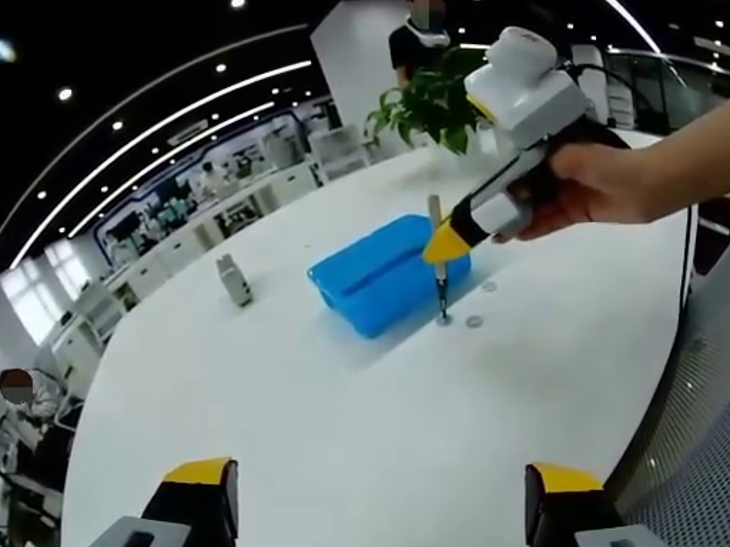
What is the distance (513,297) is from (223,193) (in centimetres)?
507.3

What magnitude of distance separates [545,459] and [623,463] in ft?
0.191

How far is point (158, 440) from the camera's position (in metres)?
0.266

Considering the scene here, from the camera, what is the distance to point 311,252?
0.563 meters

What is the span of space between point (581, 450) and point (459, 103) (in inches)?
26.91

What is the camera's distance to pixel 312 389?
0.265 metres

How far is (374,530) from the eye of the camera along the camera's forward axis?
5.40 inches

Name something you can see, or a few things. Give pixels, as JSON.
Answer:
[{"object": "container", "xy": [382, 277]}]

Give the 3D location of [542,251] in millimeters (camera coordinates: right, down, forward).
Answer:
(218, -34, 327)

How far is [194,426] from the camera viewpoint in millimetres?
272

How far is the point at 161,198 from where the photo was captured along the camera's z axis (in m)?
4.382

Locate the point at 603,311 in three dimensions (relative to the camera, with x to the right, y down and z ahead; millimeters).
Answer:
(223, 27, 216)

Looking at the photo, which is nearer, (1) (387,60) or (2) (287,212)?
(2) (287,212)

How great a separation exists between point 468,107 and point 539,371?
0.619 meters

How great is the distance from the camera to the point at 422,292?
1.034 feet

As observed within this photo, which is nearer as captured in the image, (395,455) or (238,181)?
(395,455)

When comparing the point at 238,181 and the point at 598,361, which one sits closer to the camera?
the point at 598,361

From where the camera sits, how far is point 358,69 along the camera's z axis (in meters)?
2.712
